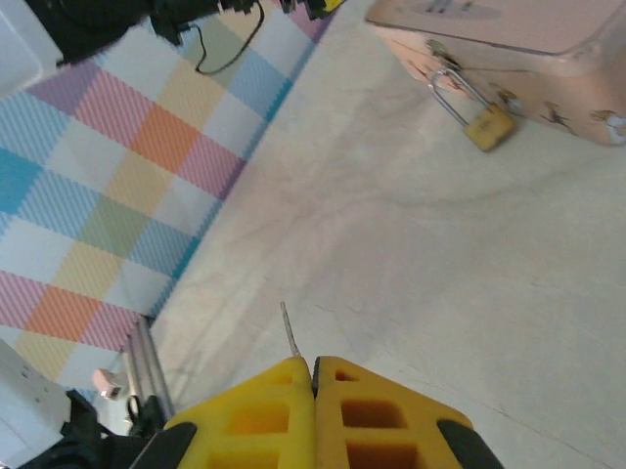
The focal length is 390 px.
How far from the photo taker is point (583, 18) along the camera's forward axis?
0.632 ft

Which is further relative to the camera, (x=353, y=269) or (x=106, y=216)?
(x=106, y=216)

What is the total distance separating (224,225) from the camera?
2.022 ft

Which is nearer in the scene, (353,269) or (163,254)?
(353,269)

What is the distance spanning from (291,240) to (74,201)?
391mm

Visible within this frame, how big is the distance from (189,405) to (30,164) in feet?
1.392

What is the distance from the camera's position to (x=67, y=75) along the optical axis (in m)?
0.558

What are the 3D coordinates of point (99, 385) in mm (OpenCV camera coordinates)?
(-332, 238, 604)

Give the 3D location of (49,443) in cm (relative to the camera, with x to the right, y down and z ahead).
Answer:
(-24.3, 19.5, 35.7)

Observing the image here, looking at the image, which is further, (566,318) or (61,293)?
(61,293)

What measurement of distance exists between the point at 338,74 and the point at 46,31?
37.8cm

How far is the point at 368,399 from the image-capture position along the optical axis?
7.1cm

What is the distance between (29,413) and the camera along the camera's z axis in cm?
34.4

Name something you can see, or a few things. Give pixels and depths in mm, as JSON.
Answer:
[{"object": "padlock", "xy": [486, 125], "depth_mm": 293}]

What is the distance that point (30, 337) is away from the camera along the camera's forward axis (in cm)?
63.7

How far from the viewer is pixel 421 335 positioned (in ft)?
0.921

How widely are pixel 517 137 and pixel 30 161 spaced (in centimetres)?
63.6

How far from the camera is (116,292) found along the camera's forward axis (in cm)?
68.5
